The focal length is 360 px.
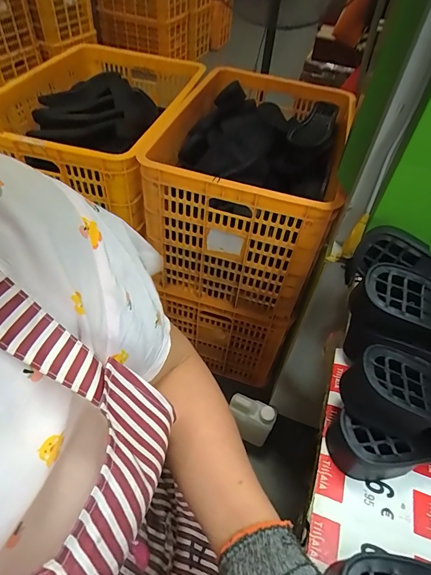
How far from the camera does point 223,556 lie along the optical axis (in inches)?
10.46

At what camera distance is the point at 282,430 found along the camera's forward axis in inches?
41.30

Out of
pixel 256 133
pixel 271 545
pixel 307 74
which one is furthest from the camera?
pixel 307 74

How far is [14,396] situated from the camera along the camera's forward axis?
7.88 inches

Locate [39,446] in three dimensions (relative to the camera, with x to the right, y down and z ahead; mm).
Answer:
(-103, 93, 212)

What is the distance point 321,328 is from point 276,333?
351 millimetres

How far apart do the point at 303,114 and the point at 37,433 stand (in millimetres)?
1253

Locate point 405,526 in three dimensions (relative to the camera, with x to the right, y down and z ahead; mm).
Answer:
(176, 221, 336)

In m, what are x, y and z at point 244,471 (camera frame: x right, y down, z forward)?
(0.024, 0.154, 0.303)

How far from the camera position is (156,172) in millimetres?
743

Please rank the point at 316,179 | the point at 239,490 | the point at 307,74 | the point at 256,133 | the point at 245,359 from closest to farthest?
the point at 239,490, the point at 256,133, the point at 316,179, the point at 245,359, the point at 307,74

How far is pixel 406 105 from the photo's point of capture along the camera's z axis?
1.528ft

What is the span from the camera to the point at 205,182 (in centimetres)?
73.0

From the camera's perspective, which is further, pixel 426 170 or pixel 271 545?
pixel 426 170

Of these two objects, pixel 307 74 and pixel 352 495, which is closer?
pixel 352 495

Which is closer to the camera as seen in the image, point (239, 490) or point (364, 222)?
point (239, 490)

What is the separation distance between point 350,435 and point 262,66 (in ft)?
6.655

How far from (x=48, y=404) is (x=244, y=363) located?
3.267 feet

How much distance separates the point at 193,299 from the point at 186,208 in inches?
11.85

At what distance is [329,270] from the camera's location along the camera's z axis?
61.5 cm

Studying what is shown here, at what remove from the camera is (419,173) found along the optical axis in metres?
0.509

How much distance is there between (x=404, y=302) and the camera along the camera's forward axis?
386 mm

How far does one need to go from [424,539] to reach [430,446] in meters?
0.082
